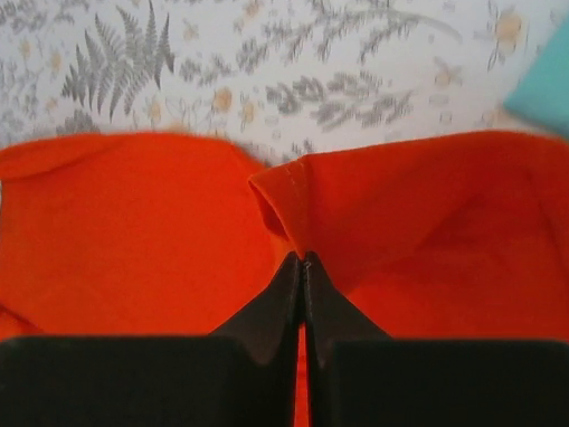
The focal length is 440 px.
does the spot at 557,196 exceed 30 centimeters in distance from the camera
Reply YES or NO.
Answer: NO
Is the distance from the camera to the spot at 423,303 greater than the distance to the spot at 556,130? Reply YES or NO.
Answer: YES
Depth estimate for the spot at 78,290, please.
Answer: I'd estimate 43.4 centimeters.
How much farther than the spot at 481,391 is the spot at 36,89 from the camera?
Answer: Estimated 43.5 centimeters.
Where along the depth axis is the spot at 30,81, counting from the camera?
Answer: Looks like 47.0 centimeters.
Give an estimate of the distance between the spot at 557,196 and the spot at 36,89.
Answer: My estimate is 48.6 centimeters.
